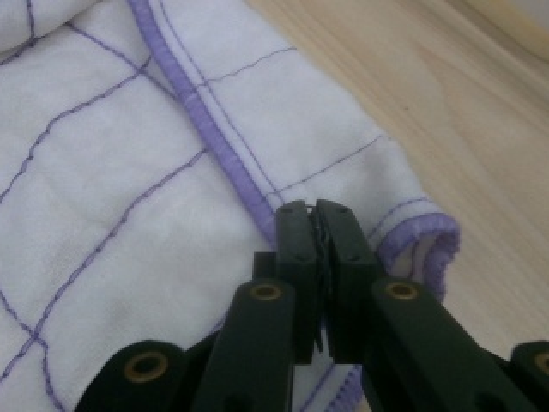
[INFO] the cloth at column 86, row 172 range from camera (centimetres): 13
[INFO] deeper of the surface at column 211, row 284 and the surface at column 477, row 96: surface at column 477, row 96
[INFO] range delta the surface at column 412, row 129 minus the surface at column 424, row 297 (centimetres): 7
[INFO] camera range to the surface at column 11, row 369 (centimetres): 11
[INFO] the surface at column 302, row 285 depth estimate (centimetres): 8
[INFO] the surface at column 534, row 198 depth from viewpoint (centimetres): 12
